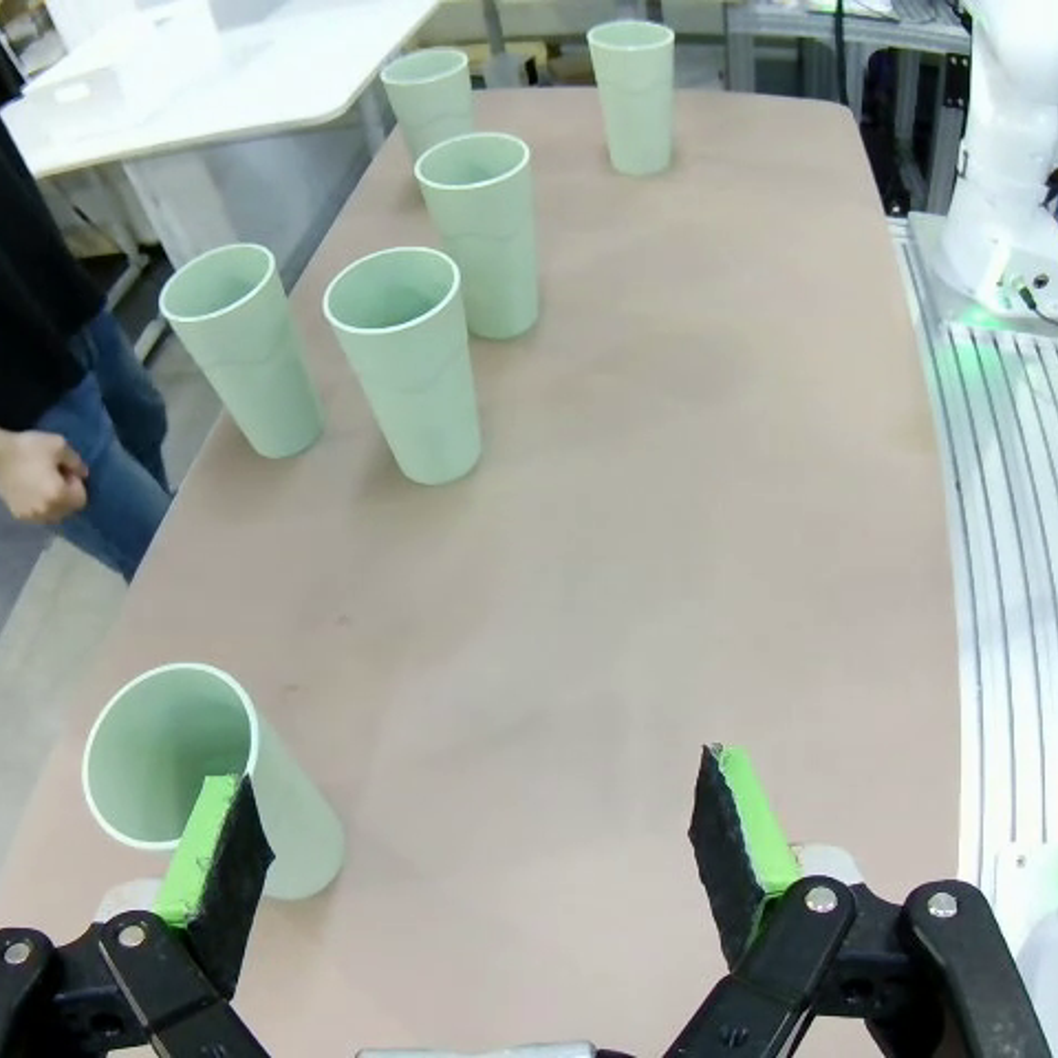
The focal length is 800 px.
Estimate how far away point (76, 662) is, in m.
1.759
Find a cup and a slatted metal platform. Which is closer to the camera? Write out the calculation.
Cup: at (243, 276), depth ~ 57.0 cm
Slatted metal platform: at (1026, 402), depth ~ 68.8 cm
Comparison: 57.0 < 68.8
Closer: cup
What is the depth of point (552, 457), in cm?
59.2
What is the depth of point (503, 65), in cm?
262.0
